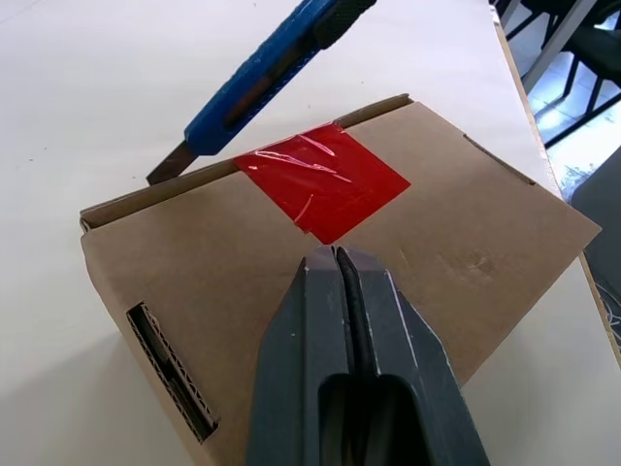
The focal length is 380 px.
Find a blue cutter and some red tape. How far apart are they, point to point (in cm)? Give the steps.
Blue cutter: pixel (260, 80), depth ≈ 11.4 cm
Red tape: pixel (320, 179), depth ≈ 13.6 cm
Difference in the image plane ≈ 3.2 cm
Depth difference = 13.6 - 11.4 = 2.2 cm
Straight-line distance = √(difference in the image plane² + depth difference²) = √(3.2² + 2.2²) = 3.9 cm
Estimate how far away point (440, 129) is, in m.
0.172
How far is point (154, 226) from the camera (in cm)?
10.8
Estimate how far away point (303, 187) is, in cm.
13.1
